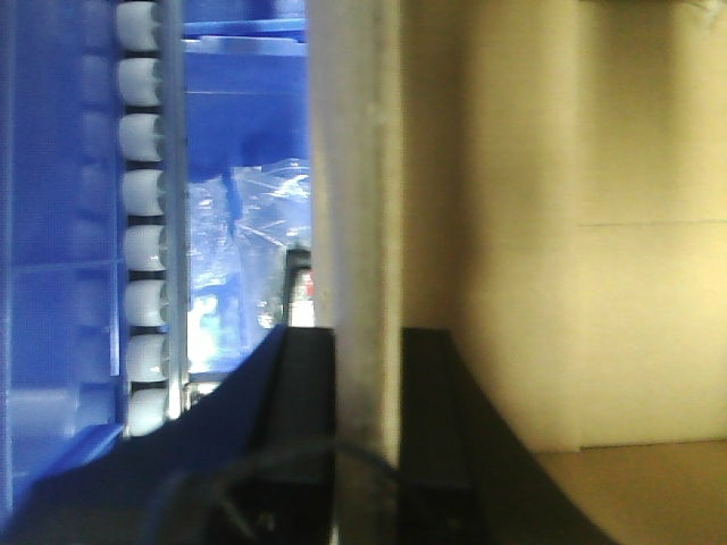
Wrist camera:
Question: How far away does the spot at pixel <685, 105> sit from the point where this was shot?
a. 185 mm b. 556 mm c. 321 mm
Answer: c

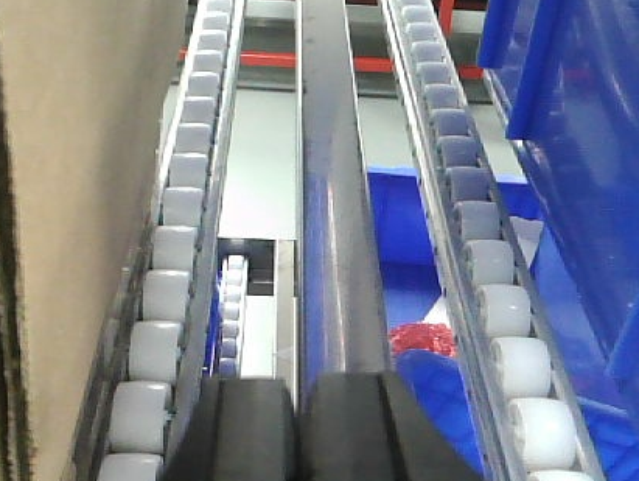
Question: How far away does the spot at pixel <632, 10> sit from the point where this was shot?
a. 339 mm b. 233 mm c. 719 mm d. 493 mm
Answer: a

